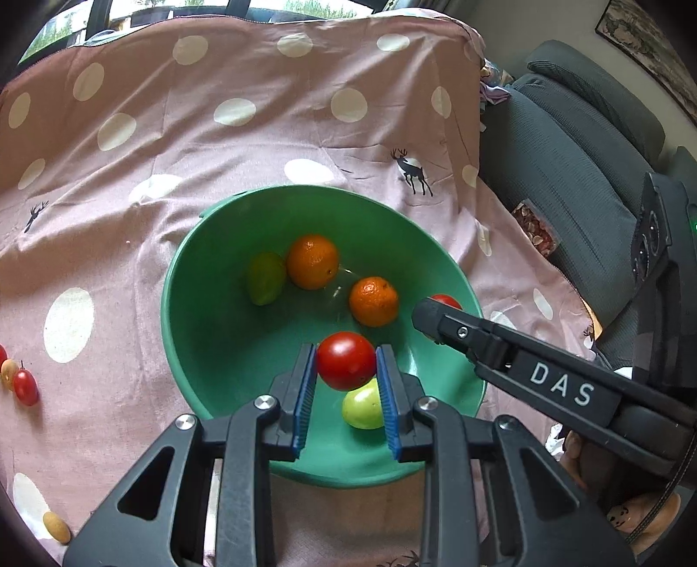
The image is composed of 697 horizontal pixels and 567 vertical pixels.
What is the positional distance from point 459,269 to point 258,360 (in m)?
0.17

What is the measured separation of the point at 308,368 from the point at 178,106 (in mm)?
436

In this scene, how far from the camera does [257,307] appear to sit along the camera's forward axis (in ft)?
0.67

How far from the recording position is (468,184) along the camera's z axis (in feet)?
1.61

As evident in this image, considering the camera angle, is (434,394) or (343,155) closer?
(434,394)

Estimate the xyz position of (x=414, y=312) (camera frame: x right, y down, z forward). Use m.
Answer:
(0.036, 0.015, 0.143)

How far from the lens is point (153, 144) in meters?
0.25

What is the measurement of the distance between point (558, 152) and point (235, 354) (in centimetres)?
77.6

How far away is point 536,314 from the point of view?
382mm

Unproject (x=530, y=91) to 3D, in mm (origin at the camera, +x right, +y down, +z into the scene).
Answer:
(581, -621, 532)

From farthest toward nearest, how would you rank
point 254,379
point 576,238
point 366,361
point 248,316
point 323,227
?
1. point 576,238
2. point 323,227
3. point 248,316
4. point 254,379
5. point 366,361

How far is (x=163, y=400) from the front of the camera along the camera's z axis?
0.416ft

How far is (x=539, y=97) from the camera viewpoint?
512 mm

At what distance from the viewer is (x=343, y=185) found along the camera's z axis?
0.33m

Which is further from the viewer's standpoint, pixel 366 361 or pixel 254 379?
pixel 254 379

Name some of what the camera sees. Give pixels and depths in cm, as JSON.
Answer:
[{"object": "red tomato", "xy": [345, 360], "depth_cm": 11.4}, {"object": "pink dotted cloth", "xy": [262, 144], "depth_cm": 33.9}, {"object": "green bowl", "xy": [174, 279], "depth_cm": 11.6}]

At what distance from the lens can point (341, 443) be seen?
16.4cm

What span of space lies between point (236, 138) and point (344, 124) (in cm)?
18.7
